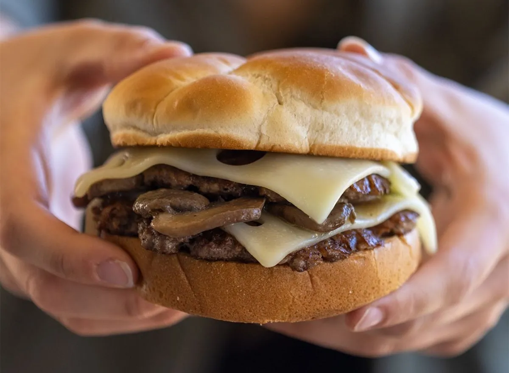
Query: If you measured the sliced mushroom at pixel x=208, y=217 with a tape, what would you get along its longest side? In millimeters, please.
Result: My estimate is 35 mm.
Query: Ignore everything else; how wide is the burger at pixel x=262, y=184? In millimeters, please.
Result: It measures about 109 mm.
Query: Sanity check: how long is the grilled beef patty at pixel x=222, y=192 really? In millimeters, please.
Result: Best guess, 113 mm.
